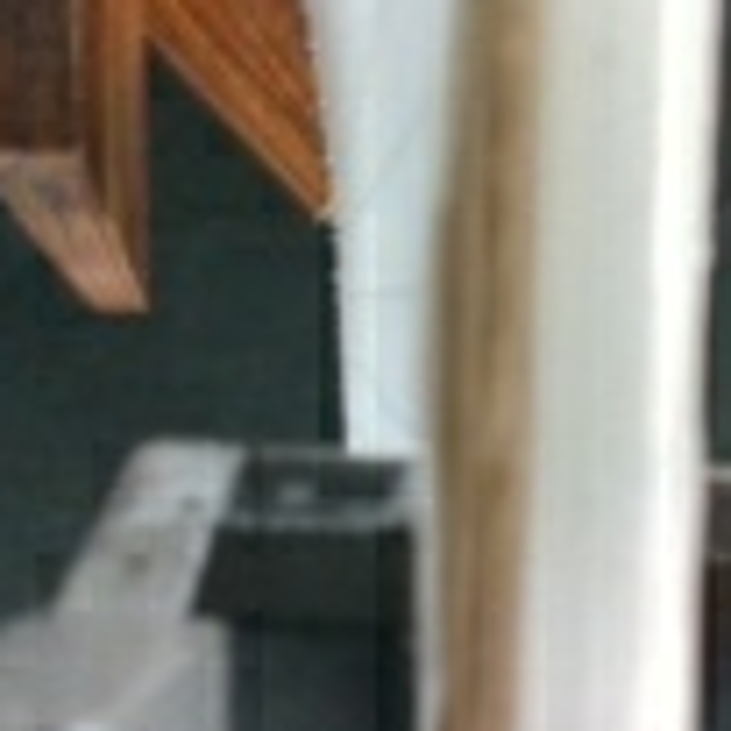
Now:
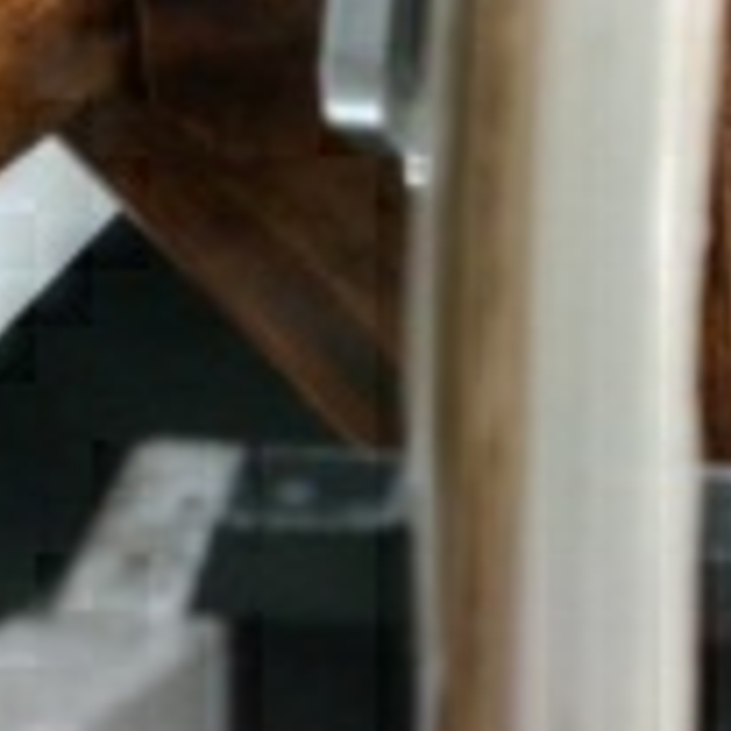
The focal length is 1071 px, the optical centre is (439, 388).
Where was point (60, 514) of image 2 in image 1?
out of view
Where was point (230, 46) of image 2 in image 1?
out of view
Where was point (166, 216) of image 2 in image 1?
out of view
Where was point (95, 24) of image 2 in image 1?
out of view
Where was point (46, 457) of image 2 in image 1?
out of view
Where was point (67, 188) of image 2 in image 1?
out of view
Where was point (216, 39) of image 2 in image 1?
out of view
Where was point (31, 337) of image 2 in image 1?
out of view
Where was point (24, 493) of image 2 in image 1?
out of view
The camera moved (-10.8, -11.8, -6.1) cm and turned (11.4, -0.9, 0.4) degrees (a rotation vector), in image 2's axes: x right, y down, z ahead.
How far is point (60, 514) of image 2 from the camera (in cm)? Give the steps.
In image 1: out of view, so can't triangulate
Estimated depth ≈ 61.1 cm
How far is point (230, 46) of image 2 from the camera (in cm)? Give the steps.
In image 1: out of view, so can't triangulate
Estimated depth ≈ 33.1 cm
